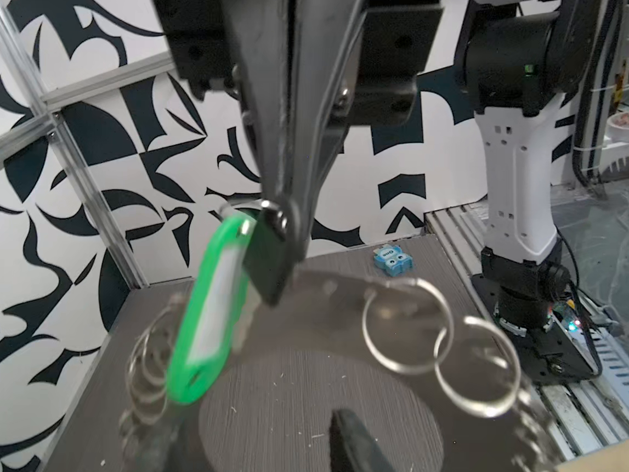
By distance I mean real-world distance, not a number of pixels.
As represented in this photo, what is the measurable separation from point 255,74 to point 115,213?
85.3cm

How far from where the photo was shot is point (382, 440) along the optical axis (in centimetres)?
50.0

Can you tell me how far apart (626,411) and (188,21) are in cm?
59.3

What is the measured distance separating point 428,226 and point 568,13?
0.55m

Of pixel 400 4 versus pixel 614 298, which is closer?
pixel 400 4

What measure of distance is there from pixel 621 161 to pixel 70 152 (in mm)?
1122

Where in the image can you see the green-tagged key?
(210, 318)

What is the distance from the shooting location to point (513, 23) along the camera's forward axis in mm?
368

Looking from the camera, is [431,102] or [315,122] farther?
[431,102]

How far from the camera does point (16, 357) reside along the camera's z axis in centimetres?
55.0

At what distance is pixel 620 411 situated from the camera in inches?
19.09

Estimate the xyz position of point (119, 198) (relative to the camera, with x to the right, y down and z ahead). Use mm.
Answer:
(-460, -82, 800)

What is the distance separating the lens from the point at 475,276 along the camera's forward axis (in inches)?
26.93

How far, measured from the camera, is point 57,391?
0.62 m

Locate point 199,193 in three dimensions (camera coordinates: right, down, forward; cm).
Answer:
(-26.5, -9.2, 80.8)

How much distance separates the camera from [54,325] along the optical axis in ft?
2.09

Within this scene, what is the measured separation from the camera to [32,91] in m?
0.64

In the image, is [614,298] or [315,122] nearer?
[315,122]
